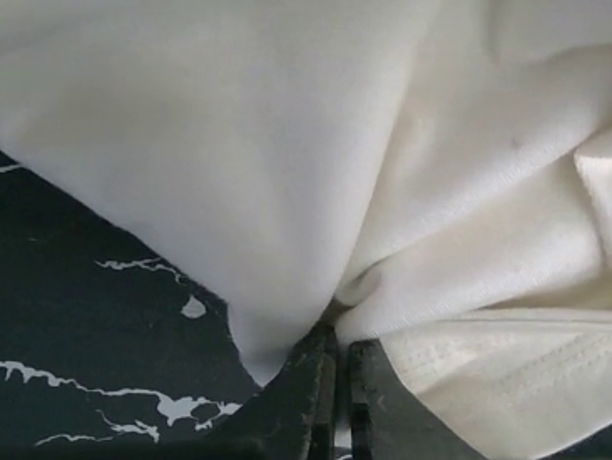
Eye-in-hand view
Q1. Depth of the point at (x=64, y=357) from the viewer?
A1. 15.6cm

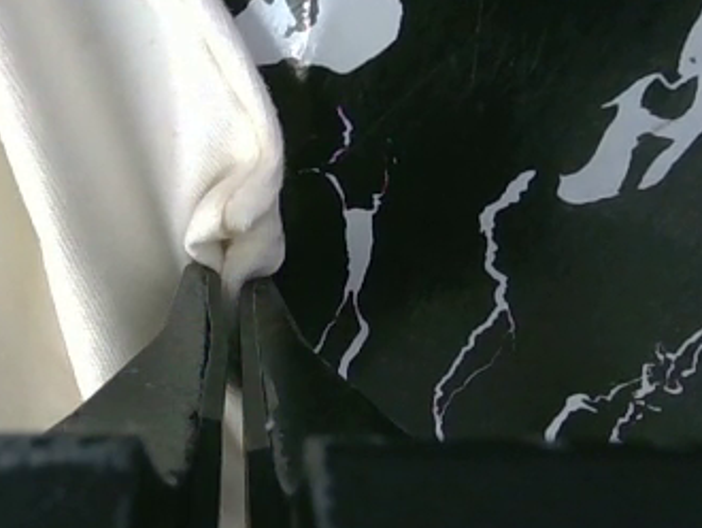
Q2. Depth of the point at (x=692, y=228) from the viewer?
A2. 13.4cm

